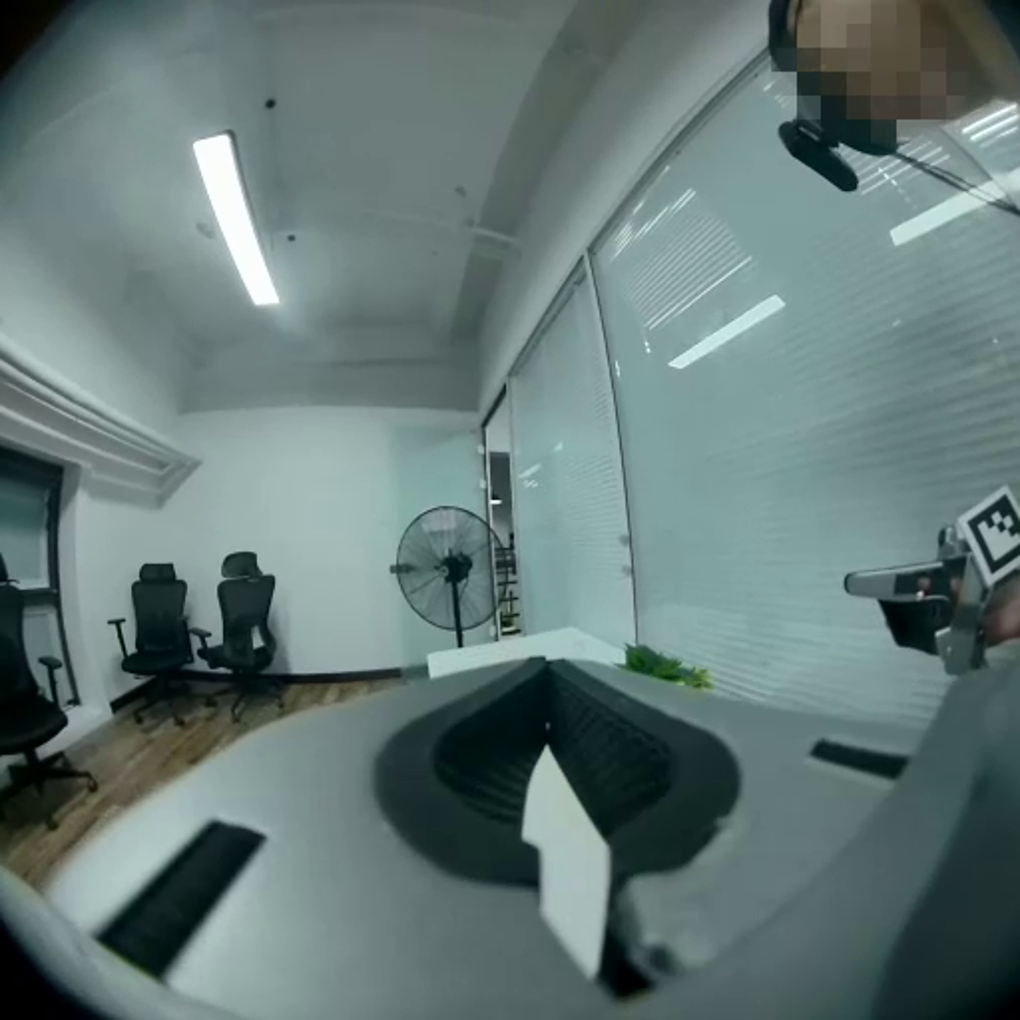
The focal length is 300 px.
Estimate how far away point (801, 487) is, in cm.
46.9
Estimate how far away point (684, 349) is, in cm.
70.0
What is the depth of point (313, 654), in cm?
198.5
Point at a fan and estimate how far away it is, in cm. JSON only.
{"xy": [441, 568], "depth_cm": 171.9}
